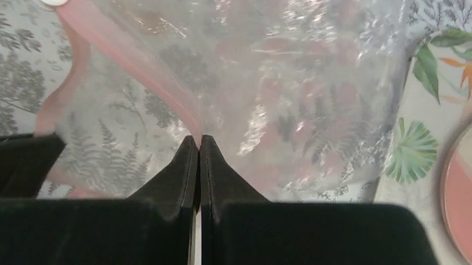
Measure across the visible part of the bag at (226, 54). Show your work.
Actual span ≈ 36.9 cm
Edge pixels: (73, 50), (405, 59)
Span in the image = √((405 - 73)² + (59 - 50)²) = 332 px
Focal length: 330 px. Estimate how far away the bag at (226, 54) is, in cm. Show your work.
Depth = focal length × actual span / span in the image = 330 × 36.9 / 332 = 36.7 cm
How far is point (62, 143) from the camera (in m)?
0.250
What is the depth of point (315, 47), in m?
0.365
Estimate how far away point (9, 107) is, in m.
0.351
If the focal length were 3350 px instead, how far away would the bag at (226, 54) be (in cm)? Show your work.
Depth = focal length × actual span / span in the image = 3350 × 36.9 / 332 = 372.3 cm
